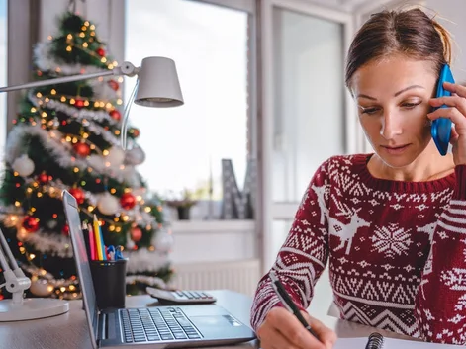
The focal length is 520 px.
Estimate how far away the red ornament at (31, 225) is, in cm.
202.0
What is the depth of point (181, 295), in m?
1.208
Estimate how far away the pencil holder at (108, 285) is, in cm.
109.9
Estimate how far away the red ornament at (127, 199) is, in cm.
220.3
